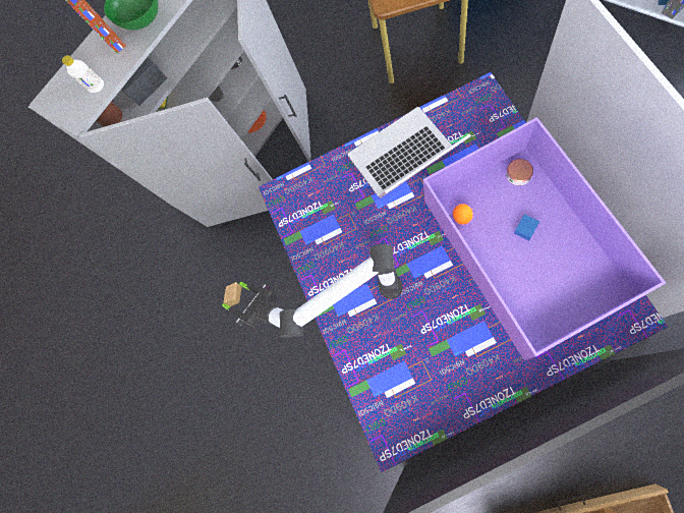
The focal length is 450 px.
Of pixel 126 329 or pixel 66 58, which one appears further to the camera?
pixel 126 329

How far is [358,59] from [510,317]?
1817mm

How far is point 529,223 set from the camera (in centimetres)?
137.5

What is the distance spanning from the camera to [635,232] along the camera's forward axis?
1.644 meters

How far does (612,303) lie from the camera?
1286 millimetres

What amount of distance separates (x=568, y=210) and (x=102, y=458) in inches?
87.07

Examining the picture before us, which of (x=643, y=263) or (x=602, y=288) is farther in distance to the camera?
(x=602, y=288)

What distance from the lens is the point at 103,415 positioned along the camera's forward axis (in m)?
2.180

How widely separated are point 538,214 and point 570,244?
0.453 feet

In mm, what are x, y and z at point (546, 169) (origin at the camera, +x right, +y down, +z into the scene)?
(674, -287, 1425)

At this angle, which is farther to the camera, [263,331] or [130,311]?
[130,311]

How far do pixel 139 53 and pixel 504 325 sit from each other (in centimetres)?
151.3

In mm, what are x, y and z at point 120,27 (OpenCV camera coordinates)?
(-774, -807, 1664)

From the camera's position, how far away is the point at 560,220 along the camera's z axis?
4.558 ft

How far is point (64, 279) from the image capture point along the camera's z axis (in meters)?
2.437

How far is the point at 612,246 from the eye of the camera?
1.272 metres

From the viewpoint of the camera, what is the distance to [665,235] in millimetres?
1482

